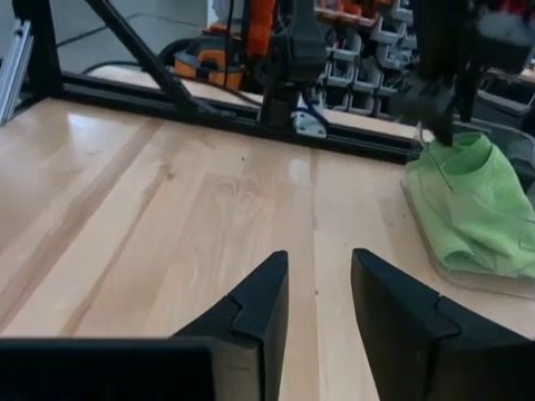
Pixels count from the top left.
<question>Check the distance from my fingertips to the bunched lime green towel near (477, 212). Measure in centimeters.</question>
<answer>34.3 cm.</answer>
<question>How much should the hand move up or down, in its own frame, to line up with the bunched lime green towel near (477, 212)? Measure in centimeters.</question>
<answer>Down: 9.0 cm.</answer>
